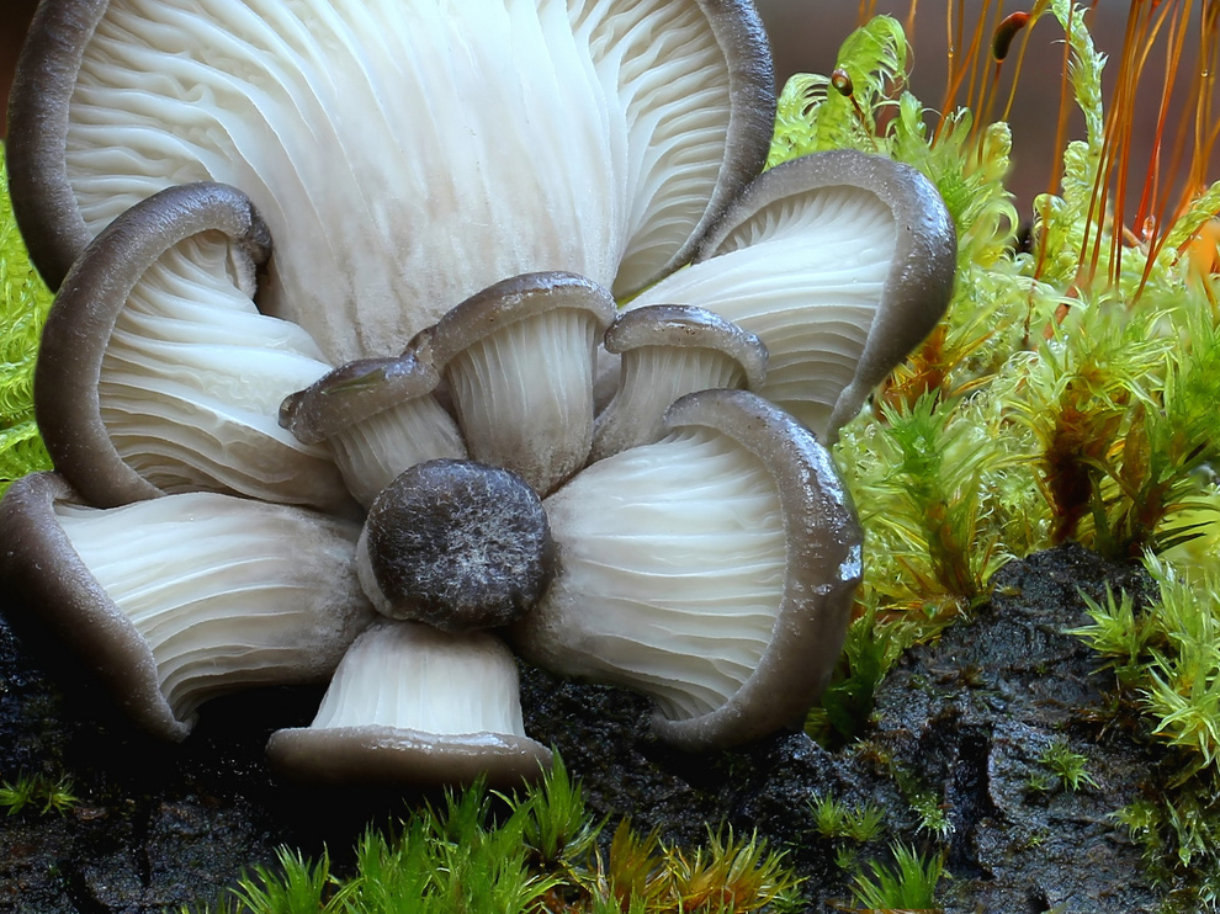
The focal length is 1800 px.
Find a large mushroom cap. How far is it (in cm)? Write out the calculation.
Location: (397, 58)
Opposite edges: (25, 58), (770, 64)
Size in pixels = √((770 - 25)² + (64 - 58)²) = 745 px
Actual size ≈ 3.8 cm
Distance = focal length · actual size / size in pixels = 1800 · 3.8 / 745 = 9.2 cm
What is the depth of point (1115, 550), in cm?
9.1
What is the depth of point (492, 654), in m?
0.08
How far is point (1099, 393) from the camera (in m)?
0.09
